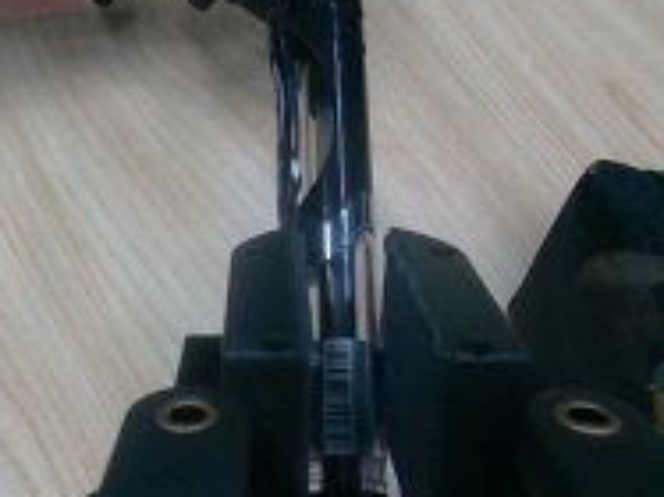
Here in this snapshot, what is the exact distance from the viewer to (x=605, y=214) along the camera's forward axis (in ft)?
0.51

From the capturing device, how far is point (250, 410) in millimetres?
77

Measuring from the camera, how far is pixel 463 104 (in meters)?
0.25

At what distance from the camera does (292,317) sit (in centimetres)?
8.3

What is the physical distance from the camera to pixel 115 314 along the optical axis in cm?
19.0

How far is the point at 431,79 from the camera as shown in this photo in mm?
255

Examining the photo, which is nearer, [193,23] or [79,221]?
[79,221]

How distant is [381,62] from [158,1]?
0.08 m

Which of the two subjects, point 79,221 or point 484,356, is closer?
point 484,356

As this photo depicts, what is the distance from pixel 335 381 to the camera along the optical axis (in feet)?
0.32

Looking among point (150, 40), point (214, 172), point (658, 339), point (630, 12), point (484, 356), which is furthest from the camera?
point (630, 12)

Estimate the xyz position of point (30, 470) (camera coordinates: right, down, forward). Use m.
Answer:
(-0.067, 0.049, 0.165)

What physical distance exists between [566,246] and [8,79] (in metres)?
0.17

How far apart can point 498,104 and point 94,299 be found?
142 millimetres

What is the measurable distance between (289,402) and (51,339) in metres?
0.12

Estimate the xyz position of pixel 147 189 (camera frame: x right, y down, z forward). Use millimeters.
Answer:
(-52, -16, 212)

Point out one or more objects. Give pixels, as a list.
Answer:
- pen (328, 118)

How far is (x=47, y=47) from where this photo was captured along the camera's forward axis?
0.24 meters
